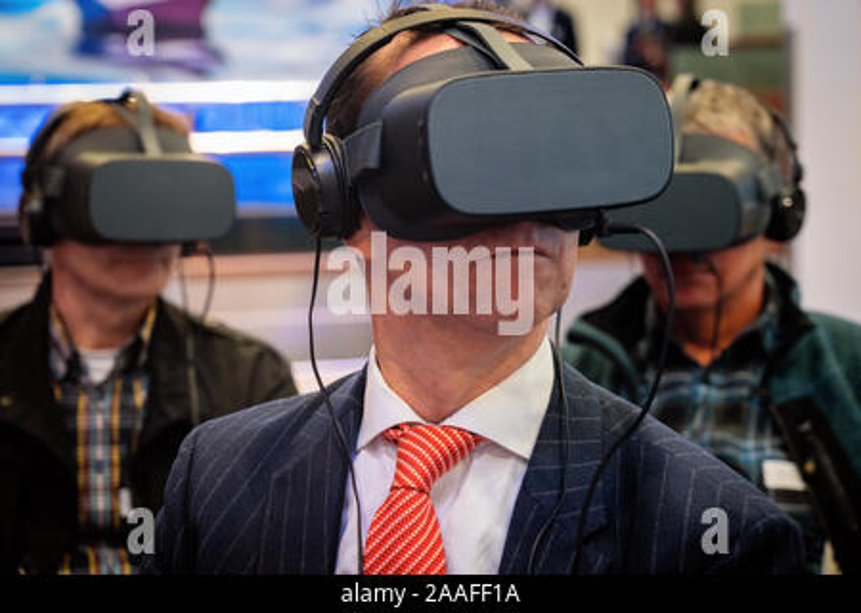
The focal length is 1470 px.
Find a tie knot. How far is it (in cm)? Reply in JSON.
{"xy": [427, 453], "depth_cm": 111.5}
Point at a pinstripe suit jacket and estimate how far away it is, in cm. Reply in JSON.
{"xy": [305, 487], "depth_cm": 114.4}
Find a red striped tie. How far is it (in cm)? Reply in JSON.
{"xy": [412, 500], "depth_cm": 110.6}
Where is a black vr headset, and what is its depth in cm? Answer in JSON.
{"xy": [481, 136], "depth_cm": 96.8}
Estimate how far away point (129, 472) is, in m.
1.285
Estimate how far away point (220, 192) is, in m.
1.253
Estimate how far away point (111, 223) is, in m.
1.234
